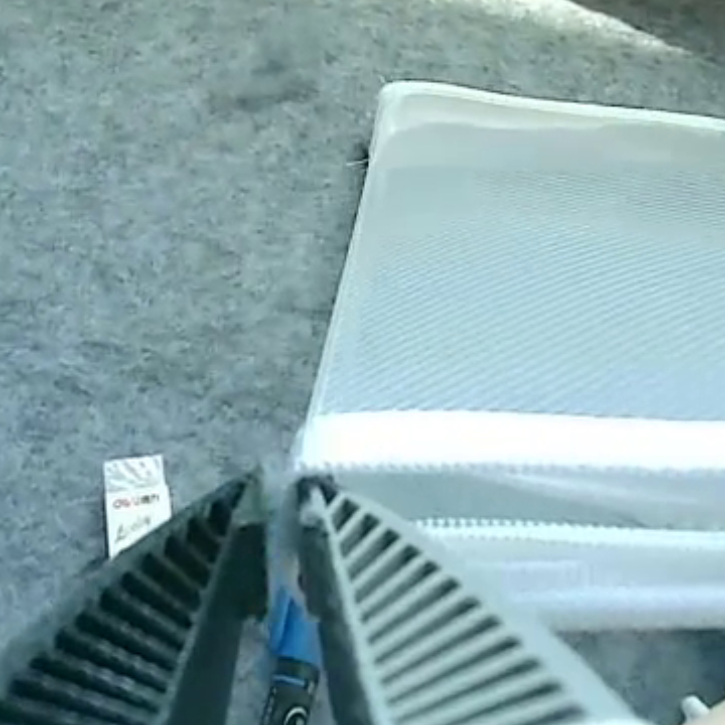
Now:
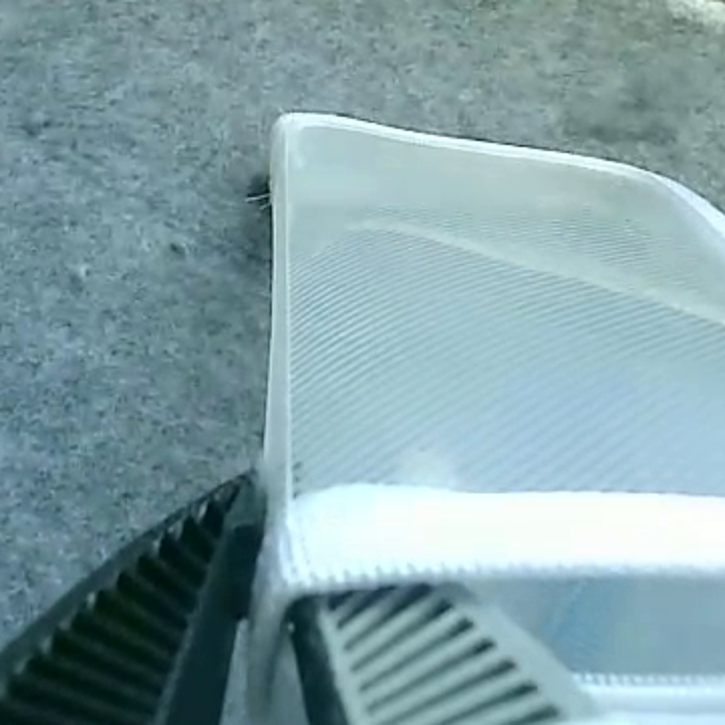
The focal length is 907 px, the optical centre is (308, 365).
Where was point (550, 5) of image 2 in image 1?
out of view
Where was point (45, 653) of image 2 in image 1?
on the gripper
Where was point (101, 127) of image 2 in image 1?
out of view
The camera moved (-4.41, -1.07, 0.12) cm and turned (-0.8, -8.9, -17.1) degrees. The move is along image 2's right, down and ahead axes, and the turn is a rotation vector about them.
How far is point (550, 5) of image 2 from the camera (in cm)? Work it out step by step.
Match in image 1: out of view, so can't triangulate
Depth ≈ 33.1 cm
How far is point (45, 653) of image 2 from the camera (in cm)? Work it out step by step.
Match in image 1: it moves with the camera, so can't triangulate
Depth ≈ 9.2 cm
